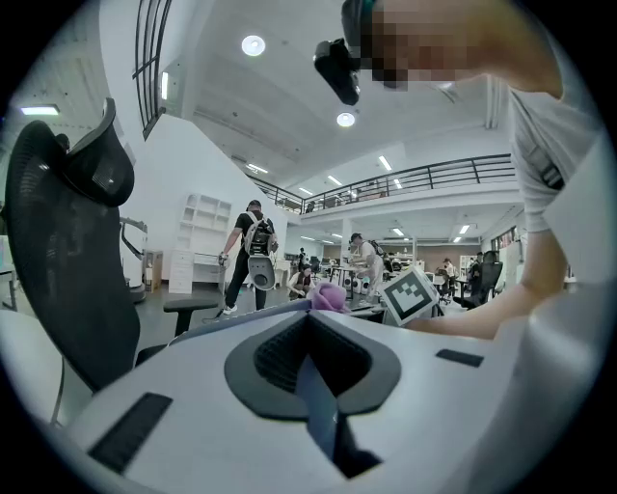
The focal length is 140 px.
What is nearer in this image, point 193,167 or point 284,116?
point 193,167

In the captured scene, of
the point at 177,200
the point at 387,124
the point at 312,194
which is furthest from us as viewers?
the point at 312,194

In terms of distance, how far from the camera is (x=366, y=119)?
3364 millimetres

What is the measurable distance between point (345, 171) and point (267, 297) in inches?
236.16

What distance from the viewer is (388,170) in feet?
17.621

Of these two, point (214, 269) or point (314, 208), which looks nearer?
point (214, 269)

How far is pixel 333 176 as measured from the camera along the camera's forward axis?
6472 millimetres

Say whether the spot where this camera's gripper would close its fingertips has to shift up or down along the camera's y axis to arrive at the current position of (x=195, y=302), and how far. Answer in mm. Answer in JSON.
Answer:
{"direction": "down", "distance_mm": 187}

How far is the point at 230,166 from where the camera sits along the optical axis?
270.4 centimetres

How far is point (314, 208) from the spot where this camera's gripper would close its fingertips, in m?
5.960

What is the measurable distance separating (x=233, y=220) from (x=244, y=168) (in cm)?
510.8

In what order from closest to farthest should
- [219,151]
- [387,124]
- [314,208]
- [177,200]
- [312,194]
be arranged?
[177,200]
[219,151]
[387,124]
[314,208]
[312,194]

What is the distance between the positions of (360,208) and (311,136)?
3186 mm

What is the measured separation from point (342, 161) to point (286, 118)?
2601 millimetres

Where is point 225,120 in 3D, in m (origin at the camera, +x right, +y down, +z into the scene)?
(-2.916, -4.409, 3.860)

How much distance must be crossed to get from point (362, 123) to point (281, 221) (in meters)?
3.935

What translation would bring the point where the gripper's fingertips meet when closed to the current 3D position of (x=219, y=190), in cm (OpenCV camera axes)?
(-173.0, -108.9, 242.0)

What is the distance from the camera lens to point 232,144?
505.2cm

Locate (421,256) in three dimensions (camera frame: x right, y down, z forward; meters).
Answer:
(5.967, 0.688, 6.354)

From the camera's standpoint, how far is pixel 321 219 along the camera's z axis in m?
5.104

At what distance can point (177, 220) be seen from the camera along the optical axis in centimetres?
201.1

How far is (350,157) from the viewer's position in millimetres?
4919

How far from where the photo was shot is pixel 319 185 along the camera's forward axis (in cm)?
742.5

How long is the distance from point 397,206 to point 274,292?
3543 mm

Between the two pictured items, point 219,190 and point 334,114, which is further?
point 334,114

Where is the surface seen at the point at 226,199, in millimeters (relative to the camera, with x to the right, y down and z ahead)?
(-1607, -875, 2626)

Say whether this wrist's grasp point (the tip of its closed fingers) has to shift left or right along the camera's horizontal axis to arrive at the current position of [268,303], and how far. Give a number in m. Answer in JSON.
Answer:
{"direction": "left", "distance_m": 0.610}
